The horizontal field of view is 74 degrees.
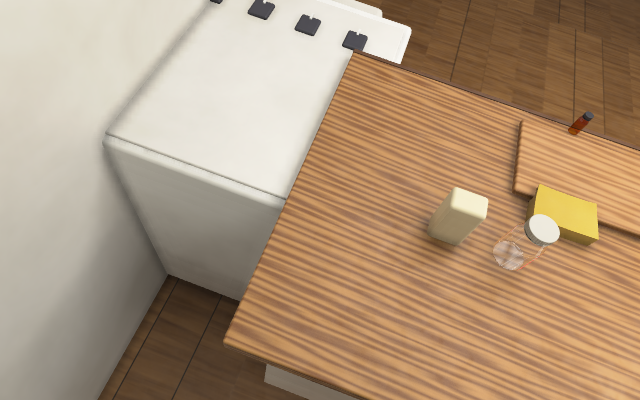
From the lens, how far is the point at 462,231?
2.691 feet

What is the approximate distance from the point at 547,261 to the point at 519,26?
2408 millimetres

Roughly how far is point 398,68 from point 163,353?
1240mm

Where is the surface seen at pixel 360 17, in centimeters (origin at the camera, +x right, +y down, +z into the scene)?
(11.8, -53.4, 124.5)

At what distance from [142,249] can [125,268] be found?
0.289 ft

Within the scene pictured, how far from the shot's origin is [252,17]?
1.182m

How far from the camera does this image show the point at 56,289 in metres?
0.967

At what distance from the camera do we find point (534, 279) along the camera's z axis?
2.831 ft

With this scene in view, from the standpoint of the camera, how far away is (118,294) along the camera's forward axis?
1291 millimetres

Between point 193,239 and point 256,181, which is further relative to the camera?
point 193,239

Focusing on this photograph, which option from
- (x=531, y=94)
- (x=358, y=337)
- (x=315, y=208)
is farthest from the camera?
(x=531, y=94)

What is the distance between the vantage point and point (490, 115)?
107.8cm

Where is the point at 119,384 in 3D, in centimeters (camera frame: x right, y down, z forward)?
(-68.3, 62.8, 145.1)

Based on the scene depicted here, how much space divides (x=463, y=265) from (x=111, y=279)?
37.60 inches

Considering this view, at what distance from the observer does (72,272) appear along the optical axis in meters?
1.006

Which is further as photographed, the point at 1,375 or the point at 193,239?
the point at 193,239

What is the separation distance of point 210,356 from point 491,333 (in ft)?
3.525

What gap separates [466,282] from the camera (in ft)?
2.754

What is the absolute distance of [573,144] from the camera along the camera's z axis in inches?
41.00

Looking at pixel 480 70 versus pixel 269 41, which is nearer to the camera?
pixel 269 41

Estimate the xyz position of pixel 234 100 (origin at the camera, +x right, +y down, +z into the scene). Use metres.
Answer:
(-0.206, -0.240, 1.026)

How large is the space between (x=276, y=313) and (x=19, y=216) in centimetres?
49.9

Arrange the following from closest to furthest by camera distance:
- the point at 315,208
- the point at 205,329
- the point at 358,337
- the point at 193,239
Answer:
the point at 358,337
the point at 315,208
the point at 193,239
the point at 205,329
